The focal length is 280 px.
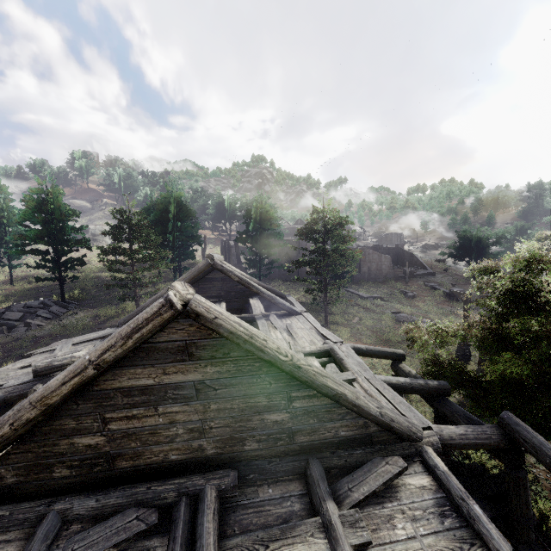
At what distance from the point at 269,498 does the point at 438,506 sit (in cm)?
274

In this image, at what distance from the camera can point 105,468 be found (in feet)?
14.6

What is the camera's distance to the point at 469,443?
18.7 ft

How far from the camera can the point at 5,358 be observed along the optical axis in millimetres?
16906

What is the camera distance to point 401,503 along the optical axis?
4.50 meters

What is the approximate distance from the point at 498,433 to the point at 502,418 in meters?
0.32

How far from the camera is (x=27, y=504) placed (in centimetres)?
416

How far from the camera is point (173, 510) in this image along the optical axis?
4176 millimetres

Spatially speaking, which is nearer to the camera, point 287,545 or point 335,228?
point 287,545

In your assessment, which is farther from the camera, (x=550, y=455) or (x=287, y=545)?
(x=550, y=455)

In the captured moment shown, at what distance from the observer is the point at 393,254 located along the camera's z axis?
5812 cm

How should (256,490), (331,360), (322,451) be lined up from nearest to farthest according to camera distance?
(256,490), (322,451), (331,360)

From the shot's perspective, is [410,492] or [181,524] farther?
[410,492]

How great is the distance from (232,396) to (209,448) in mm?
1020

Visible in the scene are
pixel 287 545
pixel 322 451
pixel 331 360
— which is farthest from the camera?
pixel 331 360

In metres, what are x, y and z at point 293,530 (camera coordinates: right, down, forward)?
(0.26, 3.71, 4.01)

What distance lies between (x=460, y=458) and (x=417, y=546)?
9792mm

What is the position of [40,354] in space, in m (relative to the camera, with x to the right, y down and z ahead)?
(-9.20, 3.09, 10.80)

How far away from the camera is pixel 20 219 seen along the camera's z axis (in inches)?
869

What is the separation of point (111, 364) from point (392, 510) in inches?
195

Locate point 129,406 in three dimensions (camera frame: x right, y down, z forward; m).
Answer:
(-2.32, 2.08, 4.38)

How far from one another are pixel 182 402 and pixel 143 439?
868 mm

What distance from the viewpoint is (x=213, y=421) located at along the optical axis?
465cm
